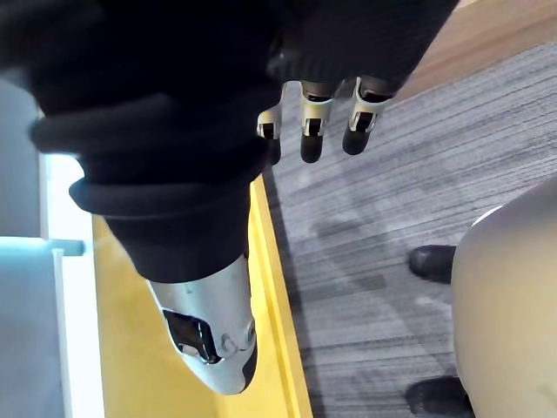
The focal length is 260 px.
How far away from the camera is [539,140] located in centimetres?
49.7

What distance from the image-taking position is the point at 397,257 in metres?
0.576

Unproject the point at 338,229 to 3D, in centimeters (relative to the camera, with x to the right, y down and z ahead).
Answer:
(16.1, 2.7, 64.2)

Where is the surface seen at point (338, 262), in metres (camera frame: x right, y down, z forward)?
(0.160, 0.106, 0.630)

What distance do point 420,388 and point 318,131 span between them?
0.590 m

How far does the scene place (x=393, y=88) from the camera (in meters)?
0.106

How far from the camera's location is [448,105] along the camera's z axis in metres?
0.575

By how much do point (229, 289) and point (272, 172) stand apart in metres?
0.693

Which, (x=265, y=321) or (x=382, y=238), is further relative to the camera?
(x=382, y=238)

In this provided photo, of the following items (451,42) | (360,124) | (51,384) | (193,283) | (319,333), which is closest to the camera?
(193,283)

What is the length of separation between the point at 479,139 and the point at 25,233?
127.3 centimetres

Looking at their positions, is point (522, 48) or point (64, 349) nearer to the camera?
point (522, 48)

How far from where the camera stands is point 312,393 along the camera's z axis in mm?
612

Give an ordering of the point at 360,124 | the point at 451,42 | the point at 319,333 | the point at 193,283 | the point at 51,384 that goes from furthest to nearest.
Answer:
the point at 51,384
the point at 319,333
the point at 451,42
the point at 360,124
the point at 193,283

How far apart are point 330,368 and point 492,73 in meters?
0.732

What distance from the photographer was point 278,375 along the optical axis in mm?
446

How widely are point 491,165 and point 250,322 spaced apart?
64.3cm

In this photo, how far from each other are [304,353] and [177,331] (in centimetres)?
64.6

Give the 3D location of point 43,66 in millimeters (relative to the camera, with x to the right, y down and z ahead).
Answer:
(-38, -25, 42)

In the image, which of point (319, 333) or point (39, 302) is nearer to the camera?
point (319, 333)

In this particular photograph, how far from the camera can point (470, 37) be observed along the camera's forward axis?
46.7 cm

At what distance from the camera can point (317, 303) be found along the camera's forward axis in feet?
2.095

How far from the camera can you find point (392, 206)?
596 millimetres
